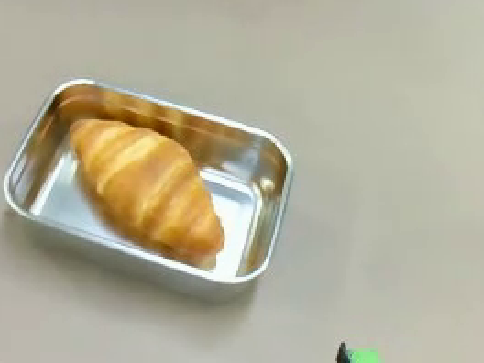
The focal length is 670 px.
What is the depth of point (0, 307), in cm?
44.4
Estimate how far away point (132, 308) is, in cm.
45.5
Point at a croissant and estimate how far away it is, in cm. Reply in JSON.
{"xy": [143, 176], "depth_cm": 46.7}
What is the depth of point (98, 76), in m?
0.570
